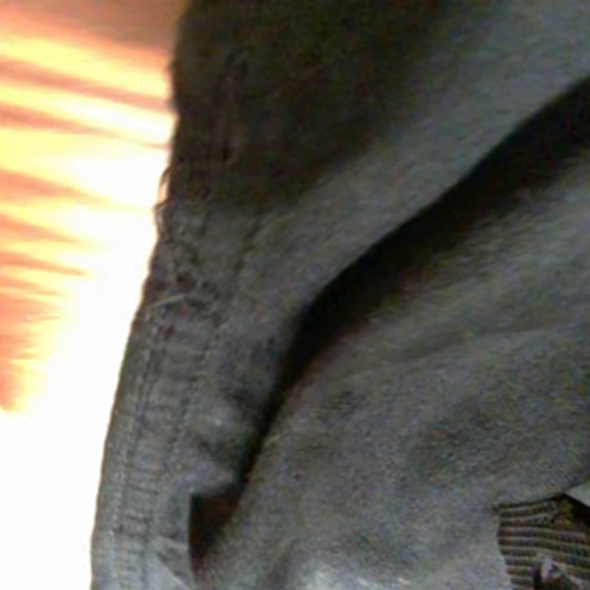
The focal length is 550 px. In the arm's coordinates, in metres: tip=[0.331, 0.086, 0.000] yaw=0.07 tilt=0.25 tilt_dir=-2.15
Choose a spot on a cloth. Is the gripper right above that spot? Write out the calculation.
Cloth: pixel (456, 333)
Going straight down, the gripper lands at: (245, 463)
Error right in the image ≈ 0.030 m
Error up in the image ≈ 0.035 m
Image right, in the arm's axes = (cos(yaw), sin(yaw)) = (cos(0.07), sin(0.07)) = (0.998, 0.070)
Image up, in the arm's axes = (-sin(yaw), cos(yaw)) = (-0.070, 0.998)
Move = error right × image right + error up × image up = 0.030 × (0.998, 0.070) + 0.035 × (-0.070, 0.998) = (0.027, 0.037) m
New position = tip + move = (0.331, 0.086) + (0.027, 0.037) = (0.358, 0.123) m
Length of the move = √(0.027² + 0.037²) = 0.046 m
Lined up (within 0.02 m)? 0.046 ≥ 0.02, so no
